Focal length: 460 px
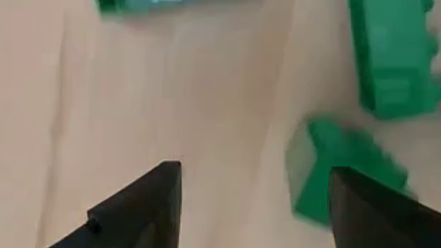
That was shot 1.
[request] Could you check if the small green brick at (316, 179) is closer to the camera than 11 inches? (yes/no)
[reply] Yes.
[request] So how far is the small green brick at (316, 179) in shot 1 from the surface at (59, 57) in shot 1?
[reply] 4.9 inches.
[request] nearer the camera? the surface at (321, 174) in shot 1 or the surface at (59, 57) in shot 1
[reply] The surface at (321, 174) in shot 1.
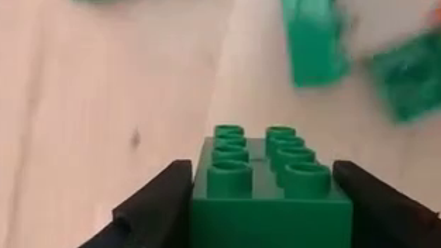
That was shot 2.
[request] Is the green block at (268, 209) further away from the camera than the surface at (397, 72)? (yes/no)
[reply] No.
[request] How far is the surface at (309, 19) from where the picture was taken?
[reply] 6.9 inches.
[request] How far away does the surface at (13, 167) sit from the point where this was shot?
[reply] 9.5 inches.
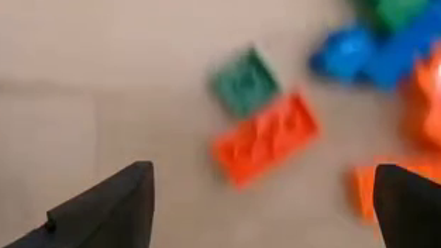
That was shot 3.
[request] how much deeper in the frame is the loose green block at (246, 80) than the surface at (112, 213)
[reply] 7.9 inches.
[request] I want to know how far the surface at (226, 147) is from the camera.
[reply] 10.8 inches.
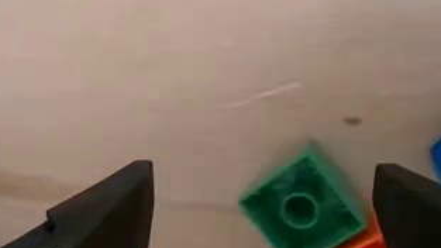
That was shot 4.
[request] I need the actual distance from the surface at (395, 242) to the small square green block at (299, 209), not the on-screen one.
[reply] 2.6 inches.
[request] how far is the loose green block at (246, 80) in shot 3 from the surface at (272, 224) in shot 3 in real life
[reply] 3.8 inches.
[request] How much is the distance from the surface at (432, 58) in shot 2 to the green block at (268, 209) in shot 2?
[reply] 5.1 inches.
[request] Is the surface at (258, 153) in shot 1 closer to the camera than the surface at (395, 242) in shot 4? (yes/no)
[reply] No.
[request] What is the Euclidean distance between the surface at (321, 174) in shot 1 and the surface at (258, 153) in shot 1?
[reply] 2.2 inches.
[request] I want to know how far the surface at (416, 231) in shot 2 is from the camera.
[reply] 2.8 inches.
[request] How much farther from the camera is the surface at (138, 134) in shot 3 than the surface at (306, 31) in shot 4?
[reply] 4.8 inches.
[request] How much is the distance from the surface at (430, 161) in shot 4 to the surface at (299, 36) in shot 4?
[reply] 2.6 inches.
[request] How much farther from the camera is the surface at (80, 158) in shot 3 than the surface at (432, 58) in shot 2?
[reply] 4.1 inches.
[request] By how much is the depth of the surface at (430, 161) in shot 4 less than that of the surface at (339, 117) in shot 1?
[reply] 1.0 inches.
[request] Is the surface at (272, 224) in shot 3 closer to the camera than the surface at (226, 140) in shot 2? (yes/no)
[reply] No.
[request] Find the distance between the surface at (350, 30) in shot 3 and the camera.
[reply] 10.8 inches.
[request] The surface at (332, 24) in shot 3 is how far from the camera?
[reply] 11.9 inches.
